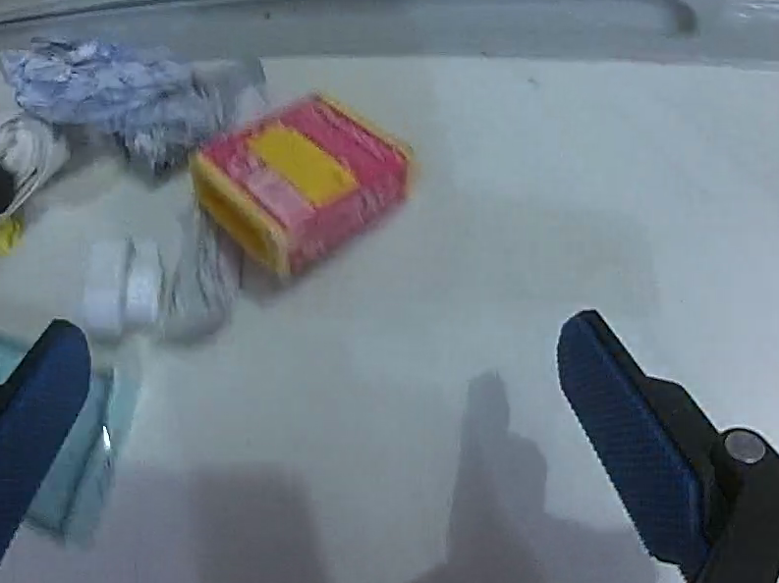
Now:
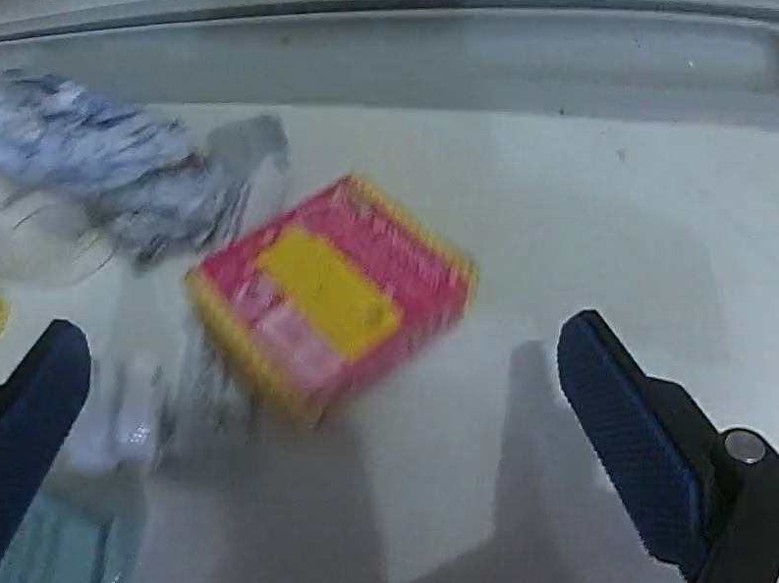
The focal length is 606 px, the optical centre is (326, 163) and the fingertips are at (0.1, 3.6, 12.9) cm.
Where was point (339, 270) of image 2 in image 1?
[308, 148]
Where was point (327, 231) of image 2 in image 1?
[299, 126]
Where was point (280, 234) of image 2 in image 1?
[263, 129]
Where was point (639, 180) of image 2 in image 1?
[548, 98]
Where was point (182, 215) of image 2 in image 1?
[189, 125]
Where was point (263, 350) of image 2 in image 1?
[250, 203]
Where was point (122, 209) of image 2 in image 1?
[140, 127]
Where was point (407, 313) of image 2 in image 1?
[361, 177]
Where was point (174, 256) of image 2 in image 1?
[180, 170]
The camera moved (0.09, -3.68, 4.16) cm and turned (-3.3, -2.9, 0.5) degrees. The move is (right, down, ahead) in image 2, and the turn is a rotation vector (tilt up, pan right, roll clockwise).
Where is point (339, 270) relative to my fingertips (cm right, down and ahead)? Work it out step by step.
Match in image 1: (308, 148)
Lens distortion: small
With the camera's turn undone = (308, 148) rotated by (3.3, 2.9, -0.5) degrees = (338, 113)
Disparity in y = 113 - 270 = -157 px
Pixels from centre = 113 - 163 = -50 px
Depth = (focal length · move down - pixels from centre · move ahead) / disparity = (606 · (-3.68) - (-50) · 4.16) / (-157) = (-2230.08 - (-208)) / (-157) = -2022.08 / (-157) = 12.9 cm
Right of the camera = (x - centre x) · depth / focal length = (339 - 326) · 12.9 / 606 = 0.3 cm
Down from the camera = (y - centre y) · depth / focal length = (270 - 163) · 12.9 / 606 = 2.3 cm
Offset = (right, down, depth) - fingertips = (0.3, 2.3, 12.9) - (0.1, 3.6, 12.9) = (0.2, -1.3, 0.0) cm
Between the fingers? maybe
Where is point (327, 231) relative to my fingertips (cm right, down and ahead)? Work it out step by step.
Match in image 1: (299, 126)
Lens distortion: small
With the camera's turn undone = (299, 126) rotated by (3.3, 2.9, -0.5) degrees = (329, 91)
Disparity in y = 91 - 231 = -140 px
Pixels from centre = 91 - 163 = -72 px
Depth = (focal length · move down - pixels from centre · move ahead) / disparity = (606 · (-3.68) - (-72) · 4.16) / (-140) = (-2230.08 - (-299.52)) / (-140) = -1930.56 / (-140) = 13.8 cm
Right of the camera = (x - centre x) · depth / focal length = (327 - 326) · 13.8 / 606 = 0.0 cm
Down from the camera = (y - centre y) · depth / focal length = (231 - 163) · 13.8 / 606 = 1.5 cm
Offset = (right, down, depth) - fingertips = (0.0, 1.5, 13.8) - (0.1, 3.6, 12.9) = (-0.1, -2.1, 0.9) cm
Between the fingers? no
